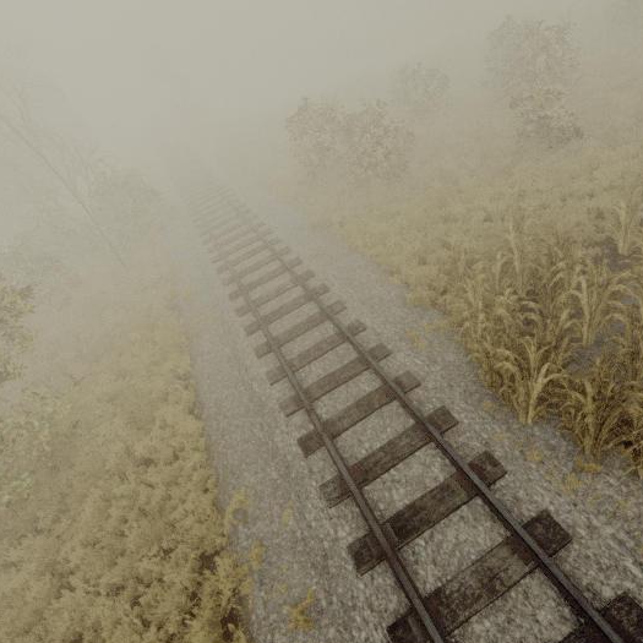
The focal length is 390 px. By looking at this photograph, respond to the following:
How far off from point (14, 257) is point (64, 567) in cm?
1238

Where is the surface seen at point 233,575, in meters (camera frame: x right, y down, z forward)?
(-1.34, 3.85, 6.20)

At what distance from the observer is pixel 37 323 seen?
1627 cm

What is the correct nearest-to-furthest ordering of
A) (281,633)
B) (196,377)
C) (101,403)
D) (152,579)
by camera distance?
(281,633) → (152,579) → (196,377) → (101,403)

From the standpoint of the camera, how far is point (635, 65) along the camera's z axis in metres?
15.6

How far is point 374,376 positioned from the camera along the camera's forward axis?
7.85 meters

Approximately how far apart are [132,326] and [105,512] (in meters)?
6.86

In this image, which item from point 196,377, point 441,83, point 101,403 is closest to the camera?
point 196,377

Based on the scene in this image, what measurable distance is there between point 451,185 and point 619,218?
5.59m

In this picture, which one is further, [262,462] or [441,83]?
[441,83]

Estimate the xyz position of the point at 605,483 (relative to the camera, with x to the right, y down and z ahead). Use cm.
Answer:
(384, 217, 535)

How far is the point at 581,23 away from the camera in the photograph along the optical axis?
2372 centimetres

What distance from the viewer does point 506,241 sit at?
384 inches

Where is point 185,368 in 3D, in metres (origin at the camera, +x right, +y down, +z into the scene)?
(-3.66, 1.23, 10.70)

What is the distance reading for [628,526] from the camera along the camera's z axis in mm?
4934

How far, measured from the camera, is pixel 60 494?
9.05m

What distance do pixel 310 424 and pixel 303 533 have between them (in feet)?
6.10

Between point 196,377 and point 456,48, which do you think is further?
point 456,48

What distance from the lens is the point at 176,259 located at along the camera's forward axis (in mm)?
16186

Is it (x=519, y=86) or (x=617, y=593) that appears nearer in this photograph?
(x=617, y=593)

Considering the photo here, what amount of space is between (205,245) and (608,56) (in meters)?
20.5
